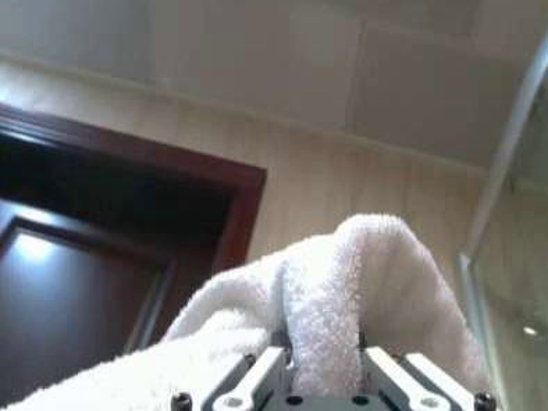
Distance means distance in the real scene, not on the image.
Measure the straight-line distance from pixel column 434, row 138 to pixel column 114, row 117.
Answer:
~95 cm
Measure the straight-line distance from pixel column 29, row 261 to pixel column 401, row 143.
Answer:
~104 cm
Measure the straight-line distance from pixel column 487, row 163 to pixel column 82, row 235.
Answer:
~115 cm
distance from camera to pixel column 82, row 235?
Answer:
Close to 119 cm.
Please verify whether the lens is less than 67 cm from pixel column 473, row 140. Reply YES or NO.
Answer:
NO.
